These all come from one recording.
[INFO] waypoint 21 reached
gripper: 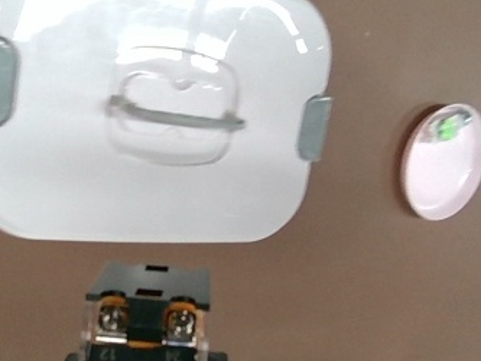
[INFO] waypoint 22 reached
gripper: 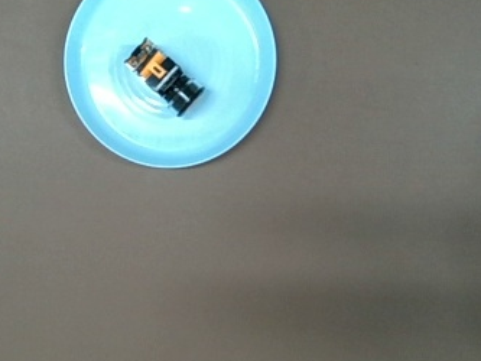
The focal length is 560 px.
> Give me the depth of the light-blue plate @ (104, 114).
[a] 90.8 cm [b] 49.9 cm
b
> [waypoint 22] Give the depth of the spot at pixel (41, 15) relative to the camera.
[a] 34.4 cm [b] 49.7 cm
b
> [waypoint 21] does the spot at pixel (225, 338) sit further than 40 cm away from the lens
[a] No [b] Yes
b
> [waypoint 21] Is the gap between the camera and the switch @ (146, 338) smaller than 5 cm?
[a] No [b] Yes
a
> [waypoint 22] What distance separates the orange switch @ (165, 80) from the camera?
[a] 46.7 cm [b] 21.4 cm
a
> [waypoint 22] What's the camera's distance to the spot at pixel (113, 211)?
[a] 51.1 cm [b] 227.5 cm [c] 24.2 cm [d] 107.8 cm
a
